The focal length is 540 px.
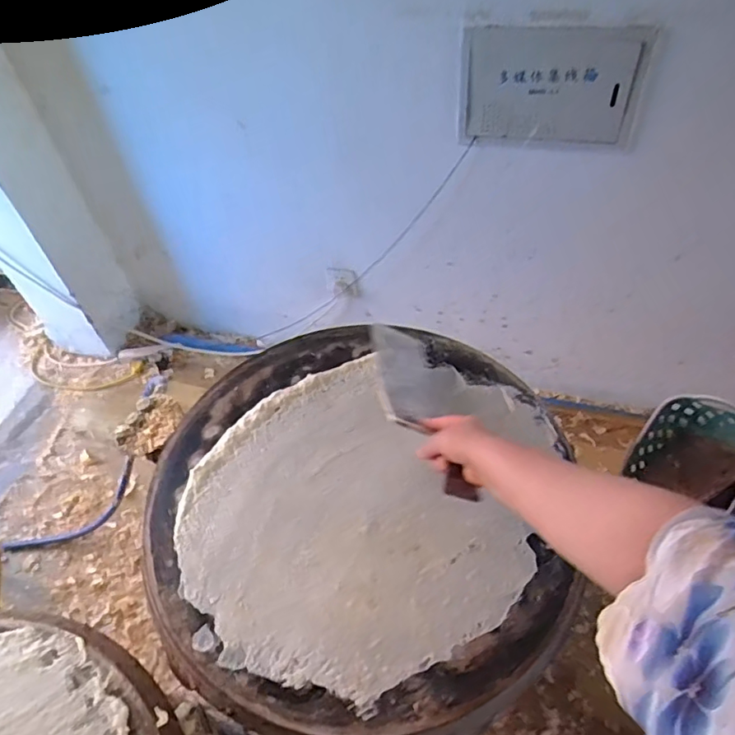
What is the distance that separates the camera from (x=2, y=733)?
569 mm

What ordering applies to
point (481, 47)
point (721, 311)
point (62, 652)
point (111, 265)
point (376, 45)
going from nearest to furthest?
point (62, 652) < point (481, 47) < point (376, 45) < point (721, 311) < point (111, 265)

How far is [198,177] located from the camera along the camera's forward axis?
4.753 feet

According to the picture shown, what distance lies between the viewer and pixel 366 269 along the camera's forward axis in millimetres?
1465

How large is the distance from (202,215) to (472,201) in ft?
2.552

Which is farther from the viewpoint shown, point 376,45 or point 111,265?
point 111,265

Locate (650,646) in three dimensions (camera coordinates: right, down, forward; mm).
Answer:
(162, 159, 309)

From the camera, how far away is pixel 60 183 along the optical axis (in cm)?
143.1

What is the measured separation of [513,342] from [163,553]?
111.3cm

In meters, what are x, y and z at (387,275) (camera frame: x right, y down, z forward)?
(0.053, -0.247, 1.451)

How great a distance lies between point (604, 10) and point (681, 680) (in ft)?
3.135

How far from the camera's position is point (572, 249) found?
4.082 ft

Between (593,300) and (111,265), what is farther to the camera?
(111,265)

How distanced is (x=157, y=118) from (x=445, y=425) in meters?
1.138

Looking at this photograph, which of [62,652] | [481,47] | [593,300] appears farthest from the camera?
[593,300]

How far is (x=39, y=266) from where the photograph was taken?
150.6cm

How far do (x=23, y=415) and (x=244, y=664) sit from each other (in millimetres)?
1504

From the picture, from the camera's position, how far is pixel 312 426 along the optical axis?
78.8cm

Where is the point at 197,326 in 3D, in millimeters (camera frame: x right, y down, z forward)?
(-582, -141, 1858)

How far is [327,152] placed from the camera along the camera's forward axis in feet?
4.213

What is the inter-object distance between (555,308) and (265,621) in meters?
1.058

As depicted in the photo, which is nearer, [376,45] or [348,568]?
[348,568]

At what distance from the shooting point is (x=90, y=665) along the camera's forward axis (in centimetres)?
60.9
